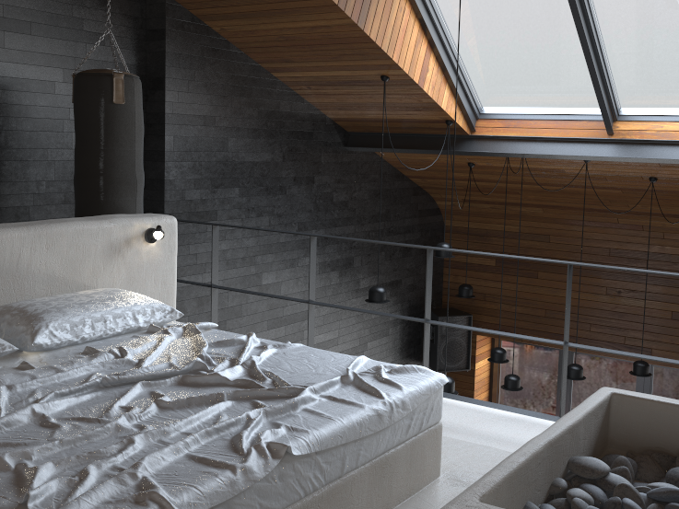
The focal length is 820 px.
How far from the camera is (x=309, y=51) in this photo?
258 inches

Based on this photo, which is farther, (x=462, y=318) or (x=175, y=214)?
(x=462, y=318)

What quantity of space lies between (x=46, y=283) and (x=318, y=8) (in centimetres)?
286

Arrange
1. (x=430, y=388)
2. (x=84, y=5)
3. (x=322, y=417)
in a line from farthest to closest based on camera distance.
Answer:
(x=84, y=5)
(x=430, y=388)
(x=322, y=417)

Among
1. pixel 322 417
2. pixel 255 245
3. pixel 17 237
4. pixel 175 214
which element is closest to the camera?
pixel 322 417

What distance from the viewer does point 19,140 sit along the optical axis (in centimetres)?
555

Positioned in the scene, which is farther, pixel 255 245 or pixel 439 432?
pixel 255 245

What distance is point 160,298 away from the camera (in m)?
4.67

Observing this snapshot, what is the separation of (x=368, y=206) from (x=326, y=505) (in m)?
6.21

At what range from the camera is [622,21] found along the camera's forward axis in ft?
19.7

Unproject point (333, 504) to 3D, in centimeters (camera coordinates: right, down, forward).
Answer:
(-2, 82, 272)

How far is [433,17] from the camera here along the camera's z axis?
6.65 m

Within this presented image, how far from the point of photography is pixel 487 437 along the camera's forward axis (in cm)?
439

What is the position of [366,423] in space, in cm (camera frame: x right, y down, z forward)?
(9, 58, 285)

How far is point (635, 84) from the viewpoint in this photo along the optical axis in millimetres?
6473

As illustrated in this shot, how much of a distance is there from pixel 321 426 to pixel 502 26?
476cm

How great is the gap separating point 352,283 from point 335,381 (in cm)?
554

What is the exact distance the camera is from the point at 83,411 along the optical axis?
280cm

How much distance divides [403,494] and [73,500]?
140 centimetres

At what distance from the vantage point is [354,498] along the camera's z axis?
283cm

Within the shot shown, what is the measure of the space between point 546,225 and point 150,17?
514 centimetres

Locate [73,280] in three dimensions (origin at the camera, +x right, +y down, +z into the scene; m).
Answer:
(-1.33, 0.13, 4.19)

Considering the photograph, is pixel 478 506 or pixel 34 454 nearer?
pixel 478 506
